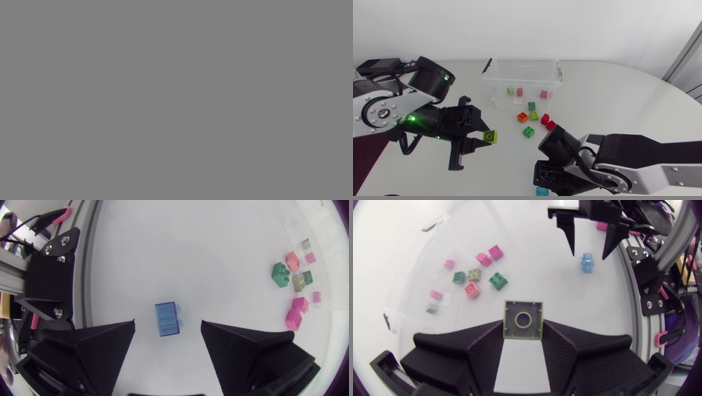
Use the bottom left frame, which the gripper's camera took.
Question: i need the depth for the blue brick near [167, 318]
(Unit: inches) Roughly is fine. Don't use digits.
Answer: Five inches

